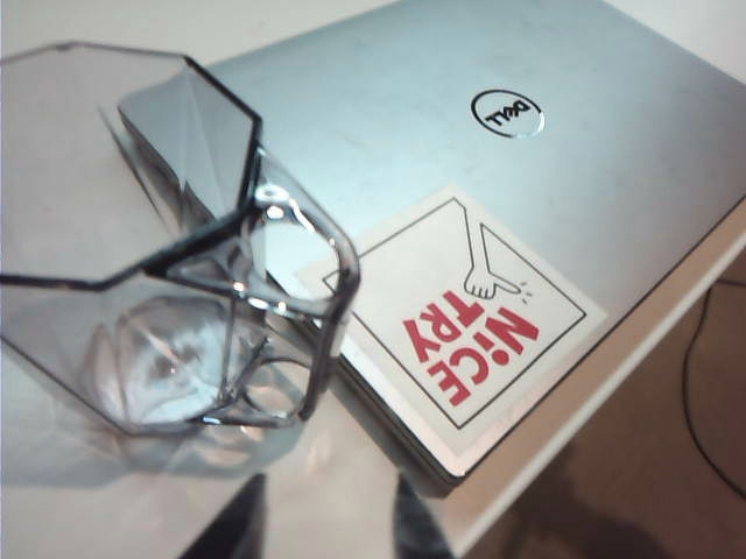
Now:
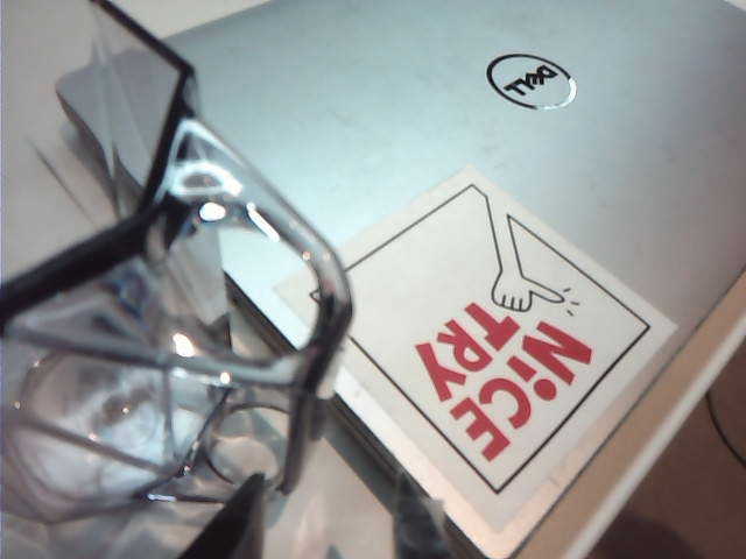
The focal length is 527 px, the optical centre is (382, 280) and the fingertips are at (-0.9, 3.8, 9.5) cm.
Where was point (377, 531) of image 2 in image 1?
[368, 459]
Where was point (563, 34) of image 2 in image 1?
[540, 73]
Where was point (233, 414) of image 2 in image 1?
[262, 367]
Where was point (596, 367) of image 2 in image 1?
[541, 343]
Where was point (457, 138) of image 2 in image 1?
[443, 159]
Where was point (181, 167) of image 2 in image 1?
[257, 184]
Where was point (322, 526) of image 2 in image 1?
[327, 454]
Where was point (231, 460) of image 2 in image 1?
[259, 403]
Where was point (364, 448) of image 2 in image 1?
[360, 397]
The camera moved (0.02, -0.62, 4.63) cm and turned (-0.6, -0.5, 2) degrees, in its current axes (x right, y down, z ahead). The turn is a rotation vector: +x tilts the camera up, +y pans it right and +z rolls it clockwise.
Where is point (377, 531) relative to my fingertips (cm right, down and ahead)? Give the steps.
Match in image 1: (368, 459)
Lens distortion: small
With the camera's turn undone = (368, 459) rotated by (0.6, 0.5, -2) degrees = (379, 453)
Disparity in y = 453 - 531 = -78 px
Pixels from centre = 453 - 280 = 173 px
Depth = (focal length · move down - pixels from centre · move ahead) / disparity = (527 · (-0.62) - 173 · 4.63) / (-78) = (-326.74 - 800.99) / (-78) = -1127.73 / (-78) = 14.5 cm
Right of the camera = (x - centre x) · depth / focal length = (377 - 382) · 14.5 / 527 = -0.1 cm
Down from the camera = (y - centre y) · depth / focal length = (531 - 280) · 14.5 / 527 = 6.9 cm
From the fingertips = (right, down, depth) - fingertips = (-0.1, 6.9, 14.5) - (-0.9, 3.8, 9.5) = (0.8, 3.1, 5.0) cm
Between the fingers? no
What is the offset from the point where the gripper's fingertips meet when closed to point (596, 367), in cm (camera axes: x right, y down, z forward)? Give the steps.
Match in image 1: (541, 343)
Lens distortion: small
With the camera's turn undone = (541, 343) rotated by (0.6, 0.5, -2) degrees = (548, 332)
Disparity in x = 548 - 596 = -48 px
Pixels from centre = 548 - 382 = 166 px
Depth = (focal length · move right - pixels from centre · move ahead) / disparity = (527 · 0.02 - 166 · 4.63) / (-48) = (10.54 - 768.58) / (-48) = -758.04 / (-48) = 15.8 cm
Right of the camera = (x - centre x) · depth / focal length = (596 - 382) · 15.8 / 527 = 6.4 cm
Down from the camera = (y - centre y) · depth / focal length = (367 - 280) · 15.8 / 527 = 2.6 cm
From the fingertips = (right, down, depth) - fingertips = (6.4, 2.6, 15.8) - (-0.9, 3.8, 9.5) = (7.3, -1.2, 6.3) cm
Between the fingers? no
